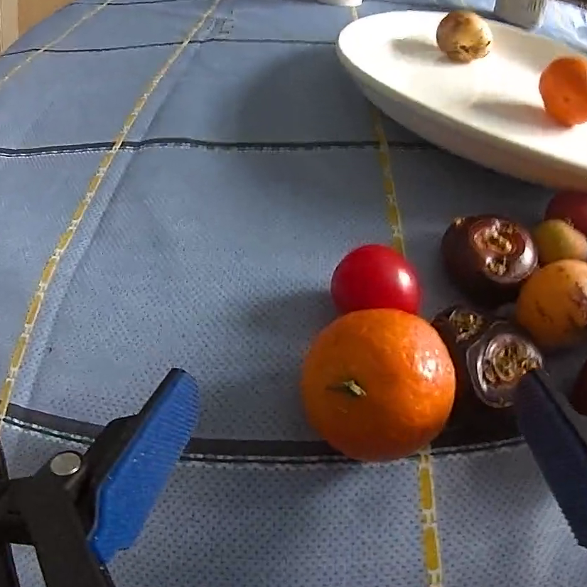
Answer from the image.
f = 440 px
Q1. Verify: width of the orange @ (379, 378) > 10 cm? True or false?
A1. False.

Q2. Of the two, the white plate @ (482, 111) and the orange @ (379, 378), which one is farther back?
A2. The white plate, by depth.

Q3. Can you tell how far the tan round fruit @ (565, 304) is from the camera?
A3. I'd say 14.2 cm.

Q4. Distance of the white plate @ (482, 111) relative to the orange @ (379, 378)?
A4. I get 22.1 cm.

